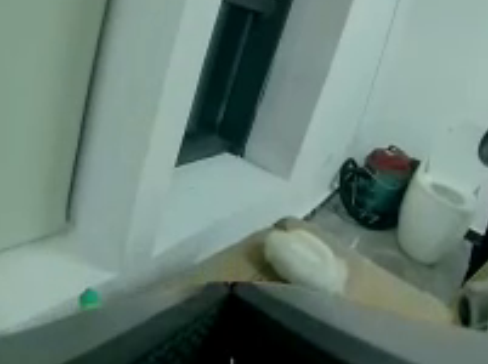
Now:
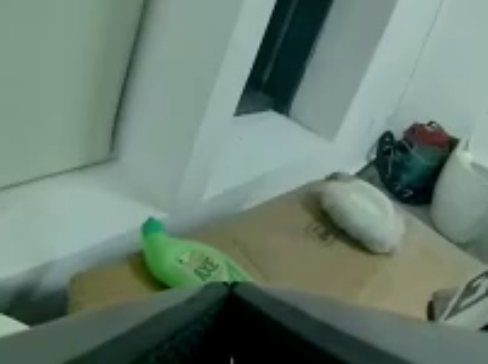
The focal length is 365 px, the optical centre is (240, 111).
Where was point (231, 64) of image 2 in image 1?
[165, 121]
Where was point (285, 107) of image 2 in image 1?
[239, 148]
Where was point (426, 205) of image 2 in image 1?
[392, 229]
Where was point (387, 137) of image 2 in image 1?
[349, 164]
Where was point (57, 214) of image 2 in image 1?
[10, 282]
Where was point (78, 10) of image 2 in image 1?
[13, 91]
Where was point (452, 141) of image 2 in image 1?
[413, 164]
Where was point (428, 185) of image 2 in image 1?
[393, 209]
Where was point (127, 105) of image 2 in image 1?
[72, 171]
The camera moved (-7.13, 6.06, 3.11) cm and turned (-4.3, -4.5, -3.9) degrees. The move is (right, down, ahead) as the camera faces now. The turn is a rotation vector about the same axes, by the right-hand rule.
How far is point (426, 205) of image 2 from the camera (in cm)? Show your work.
Match in image 1: (392, 229)
Lens distortion: too large to triangulate
Depth by eye ~ 225.6 cm
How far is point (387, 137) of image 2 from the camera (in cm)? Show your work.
Match in image 1: (349, 164)
Lens distortion: too large to triangulate
Depth by eye ~ 247.0 cm
